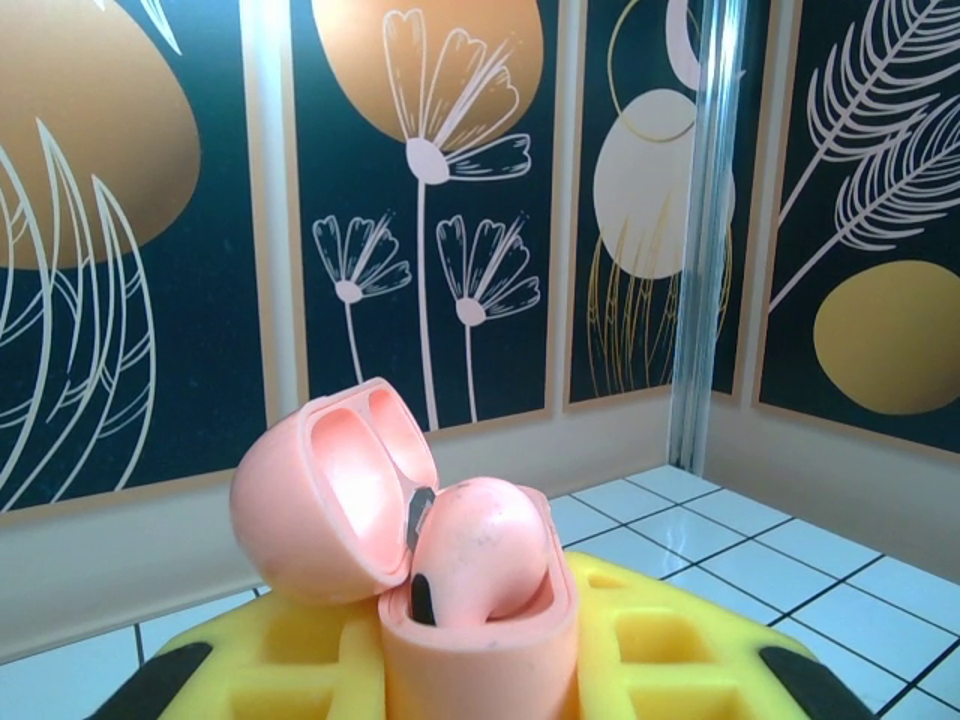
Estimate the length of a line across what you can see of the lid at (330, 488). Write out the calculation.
Physical span ~ 2.2 cm
Opposite edges: (301, 409), (371, 596)
Apparent span = sqrt((371 - 301)**2 + (596 - 409)**2) = 200 px
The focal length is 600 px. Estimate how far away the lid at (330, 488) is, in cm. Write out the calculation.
Distance from the camera = focal length * physical span / apparent span = 600 * 2.2 / 200 = 6.6 cm
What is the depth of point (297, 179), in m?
0.554
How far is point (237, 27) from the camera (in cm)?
50.4
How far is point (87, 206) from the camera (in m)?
0.470
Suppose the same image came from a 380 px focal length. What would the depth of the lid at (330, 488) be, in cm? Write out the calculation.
Distance from the camera = focal length * physical span / apparent span = 380 * 2.2 / 200 = 4.2 cm
